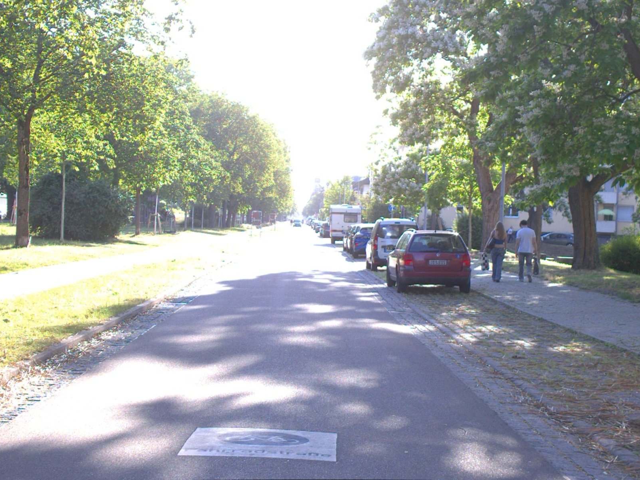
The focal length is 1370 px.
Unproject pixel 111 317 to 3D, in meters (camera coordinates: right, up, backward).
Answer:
(-3.05, -1.12, -19.97)

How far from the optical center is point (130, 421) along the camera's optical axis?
10.1m

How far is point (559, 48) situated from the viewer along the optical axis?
34.1 m

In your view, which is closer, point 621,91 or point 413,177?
point 621,91

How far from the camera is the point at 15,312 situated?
1917 cm

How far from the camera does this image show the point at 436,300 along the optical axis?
2966 centimetres

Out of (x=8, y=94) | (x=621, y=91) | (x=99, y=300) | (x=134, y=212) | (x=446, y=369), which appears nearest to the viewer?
(x=446, y=369)

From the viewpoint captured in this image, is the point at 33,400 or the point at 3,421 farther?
the point at 33,400

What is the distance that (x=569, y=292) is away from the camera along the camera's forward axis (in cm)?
3205

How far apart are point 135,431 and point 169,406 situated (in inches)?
52.7

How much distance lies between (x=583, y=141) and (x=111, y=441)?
27566mm

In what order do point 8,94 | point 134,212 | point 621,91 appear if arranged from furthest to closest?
point 134,212 > point 8,94 > point 621,91

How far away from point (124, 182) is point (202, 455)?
54.3m

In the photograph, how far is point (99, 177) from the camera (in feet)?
198

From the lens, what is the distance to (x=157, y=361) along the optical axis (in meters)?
14.8

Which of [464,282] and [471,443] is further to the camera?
[464,282]

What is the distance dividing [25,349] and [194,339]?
357cm

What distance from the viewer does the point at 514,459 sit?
9262 mm

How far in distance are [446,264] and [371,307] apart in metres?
4.99

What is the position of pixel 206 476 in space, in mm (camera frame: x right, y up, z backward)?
(-663, -1373, -8005)

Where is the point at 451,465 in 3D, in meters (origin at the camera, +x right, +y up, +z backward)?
(0.85, -1.44, -8.81)

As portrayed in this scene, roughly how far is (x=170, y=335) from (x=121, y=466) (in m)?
10.1

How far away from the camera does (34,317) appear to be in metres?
18.7
